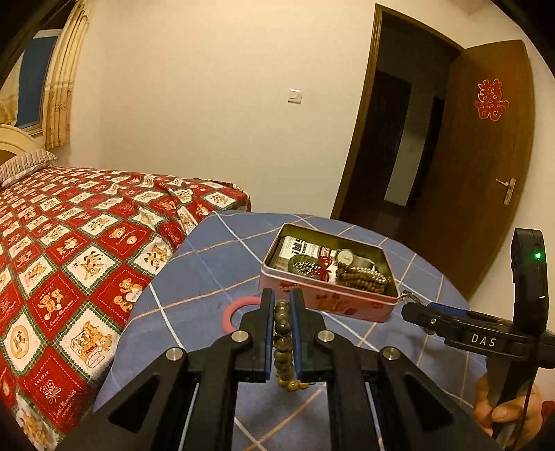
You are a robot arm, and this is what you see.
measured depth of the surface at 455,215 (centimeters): 109
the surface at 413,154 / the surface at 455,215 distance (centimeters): 205
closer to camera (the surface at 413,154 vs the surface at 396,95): surface at 396,95
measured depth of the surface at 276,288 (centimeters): 28
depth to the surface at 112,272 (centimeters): 25
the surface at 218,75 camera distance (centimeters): 114
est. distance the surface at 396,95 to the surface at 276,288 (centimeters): 333
